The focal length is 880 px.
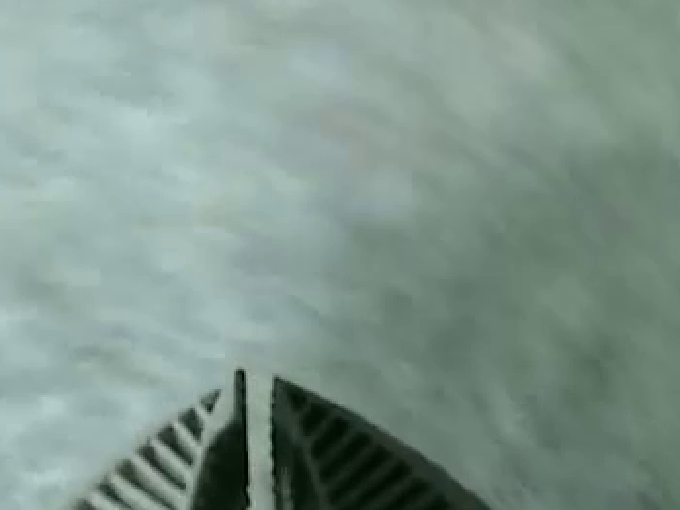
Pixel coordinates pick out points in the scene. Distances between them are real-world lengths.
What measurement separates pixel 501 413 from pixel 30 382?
0.087 meters

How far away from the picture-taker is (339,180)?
16.3 cm

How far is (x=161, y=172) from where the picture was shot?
0.550ft

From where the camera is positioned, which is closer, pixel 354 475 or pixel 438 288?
pixel 354 475

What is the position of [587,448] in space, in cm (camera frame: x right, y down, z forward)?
(4.2, 3.3, 15.1)

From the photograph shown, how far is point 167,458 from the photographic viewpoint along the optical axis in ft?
0.348

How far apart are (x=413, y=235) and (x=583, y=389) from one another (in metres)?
0.040

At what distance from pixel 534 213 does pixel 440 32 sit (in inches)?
1.49

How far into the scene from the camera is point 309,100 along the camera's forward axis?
16.5cm

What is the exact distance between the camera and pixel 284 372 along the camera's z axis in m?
0.160

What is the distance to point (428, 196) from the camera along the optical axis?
0.160 m

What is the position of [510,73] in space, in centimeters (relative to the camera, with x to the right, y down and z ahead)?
(3.1, -3.3, 16.1)

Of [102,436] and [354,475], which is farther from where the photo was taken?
[102,436]

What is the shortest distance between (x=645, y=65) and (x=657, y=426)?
6.4cm

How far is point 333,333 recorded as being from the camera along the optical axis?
159mm

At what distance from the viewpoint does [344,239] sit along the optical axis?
0.161 m

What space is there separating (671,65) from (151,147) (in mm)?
96

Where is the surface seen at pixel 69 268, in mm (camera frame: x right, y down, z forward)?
(-51, 3, 168)

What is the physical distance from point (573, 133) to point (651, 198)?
0.018 meters

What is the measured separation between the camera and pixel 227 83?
16.8 cm

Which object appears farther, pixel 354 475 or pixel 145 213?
pixel 145 213
